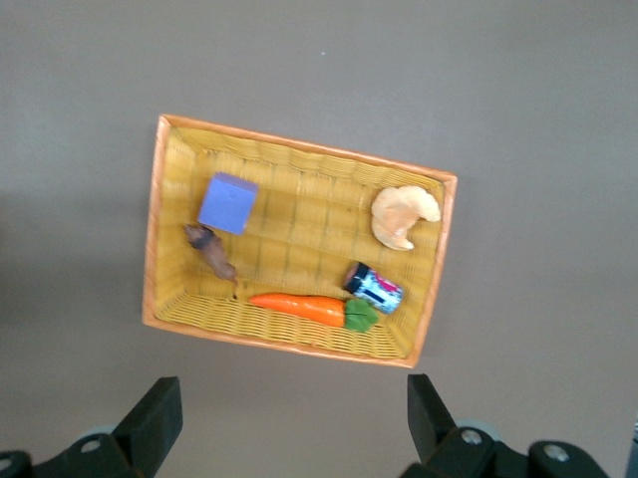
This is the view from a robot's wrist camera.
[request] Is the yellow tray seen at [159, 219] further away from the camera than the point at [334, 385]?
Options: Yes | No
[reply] No
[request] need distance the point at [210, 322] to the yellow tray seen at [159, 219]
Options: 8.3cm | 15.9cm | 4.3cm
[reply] 15.9cm
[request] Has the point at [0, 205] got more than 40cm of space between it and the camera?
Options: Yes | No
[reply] Yes
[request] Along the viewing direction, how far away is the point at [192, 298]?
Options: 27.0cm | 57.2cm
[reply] 57.2cm
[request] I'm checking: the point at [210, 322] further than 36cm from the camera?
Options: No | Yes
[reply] Yes
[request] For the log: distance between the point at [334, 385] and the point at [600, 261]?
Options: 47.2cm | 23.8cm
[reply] 47.2cm
